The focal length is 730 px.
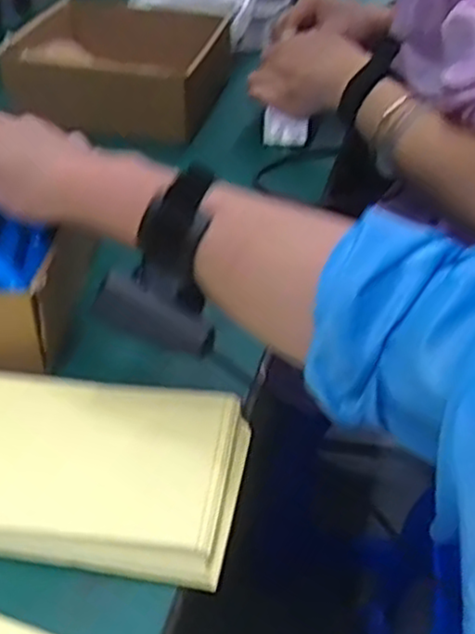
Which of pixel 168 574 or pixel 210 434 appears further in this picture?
pixel 210 434

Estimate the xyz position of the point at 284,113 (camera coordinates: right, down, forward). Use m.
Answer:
(0.047, -0.202, 0.760)

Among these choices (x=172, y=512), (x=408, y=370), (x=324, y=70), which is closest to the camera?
(x=408, y=370)

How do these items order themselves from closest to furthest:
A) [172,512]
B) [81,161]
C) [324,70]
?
[172,512], [81,161], [324,70]

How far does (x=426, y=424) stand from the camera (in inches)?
12.79

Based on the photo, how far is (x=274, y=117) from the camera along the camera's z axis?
0.76m

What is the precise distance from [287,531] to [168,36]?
0.73m

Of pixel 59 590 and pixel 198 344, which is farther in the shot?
pixel 198 344

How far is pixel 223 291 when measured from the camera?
40.5 cm

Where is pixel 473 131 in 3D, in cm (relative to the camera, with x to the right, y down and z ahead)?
(18.0, -14.0, 57.6)

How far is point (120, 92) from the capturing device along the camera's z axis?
0.73 meters

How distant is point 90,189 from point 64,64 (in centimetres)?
35.5

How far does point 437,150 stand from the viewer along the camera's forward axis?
611mm

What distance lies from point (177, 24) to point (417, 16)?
0.32 meters

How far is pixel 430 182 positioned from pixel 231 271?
0.30 meters

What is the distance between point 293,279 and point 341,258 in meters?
0.04

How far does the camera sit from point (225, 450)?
1.335ft

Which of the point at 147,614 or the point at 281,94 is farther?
the point at 281,94

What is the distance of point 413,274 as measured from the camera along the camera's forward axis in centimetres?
33.9

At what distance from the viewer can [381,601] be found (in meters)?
0.94

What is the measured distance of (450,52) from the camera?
2.032 feet

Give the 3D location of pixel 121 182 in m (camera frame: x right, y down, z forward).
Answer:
(-0.065, -0.075, 0.419)

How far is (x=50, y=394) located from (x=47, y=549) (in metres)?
0.11
